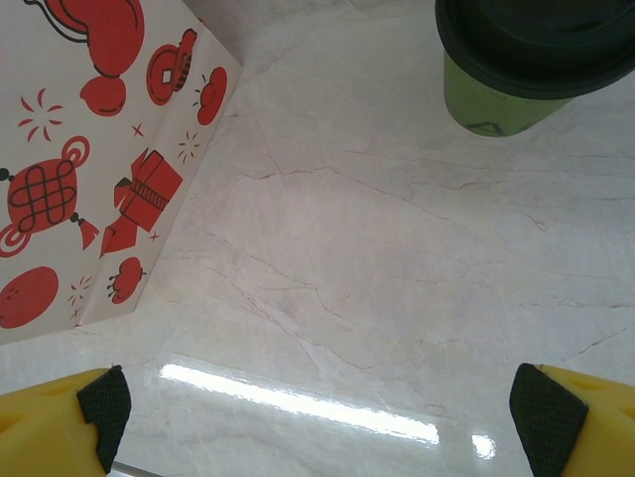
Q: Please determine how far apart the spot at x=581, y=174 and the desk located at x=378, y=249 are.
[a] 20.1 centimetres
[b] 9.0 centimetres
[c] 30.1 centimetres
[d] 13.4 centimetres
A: d
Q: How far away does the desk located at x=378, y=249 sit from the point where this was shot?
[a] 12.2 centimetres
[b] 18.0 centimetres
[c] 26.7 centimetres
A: c
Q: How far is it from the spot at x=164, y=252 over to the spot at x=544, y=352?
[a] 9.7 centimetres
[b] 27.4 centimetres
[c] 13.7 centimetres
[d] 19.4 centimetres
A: b
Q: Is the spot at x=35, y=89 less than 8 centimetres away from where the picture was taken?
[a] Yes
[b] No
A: b
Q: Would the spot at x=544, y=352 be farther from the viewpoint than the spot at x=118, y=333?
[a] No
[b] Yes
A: a
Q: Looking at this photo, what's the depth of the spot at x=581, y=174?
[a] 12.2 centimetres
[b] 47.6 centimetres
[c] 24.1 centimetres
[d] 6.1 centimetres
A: c
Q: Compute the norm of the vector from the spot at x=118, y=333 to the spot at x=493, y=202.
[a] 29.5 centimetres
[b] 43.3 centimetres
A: a
